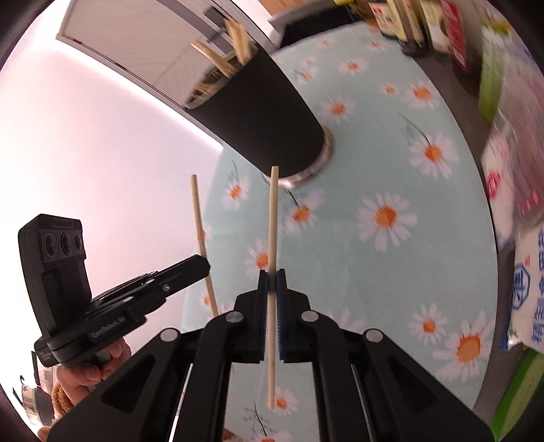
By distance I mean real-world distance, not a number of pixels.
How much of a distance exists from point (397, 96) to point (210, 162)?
5.482 feet

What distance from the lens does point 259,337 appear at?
69 millimetres

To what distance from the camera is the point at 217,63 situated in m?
0.13

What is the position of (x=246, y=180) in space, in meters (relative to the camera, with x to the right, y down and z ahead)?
(-0.039, -0.072, 0.332)

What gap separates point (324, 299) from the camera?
0.651 feet

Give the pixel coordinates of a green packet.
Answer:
[520,391]

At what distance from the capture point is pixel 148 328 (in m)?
1.14

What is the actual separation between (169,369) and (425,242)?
0.684 ft

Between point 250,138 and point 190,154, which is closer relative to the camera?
point 250,138

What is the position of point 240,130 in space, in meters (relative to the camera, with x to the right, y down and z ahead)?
(-0.030, -0.095, 0.192)

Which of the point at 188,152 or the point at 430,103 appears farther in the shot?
the point at 188,152

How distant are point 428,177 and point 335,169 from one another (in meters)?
0.12

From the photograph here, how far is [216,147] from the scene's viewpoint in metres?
1.73

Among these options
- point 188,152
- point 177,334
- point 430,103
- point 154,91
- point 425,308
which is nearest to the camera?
point 177,334

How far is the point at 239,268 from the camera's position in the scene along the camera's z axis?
10.97 inches

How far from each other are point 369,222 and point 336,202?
4.6cm

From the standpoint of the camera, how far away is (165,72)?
0.98 meters

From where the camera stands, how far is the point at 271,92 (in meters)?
0.17
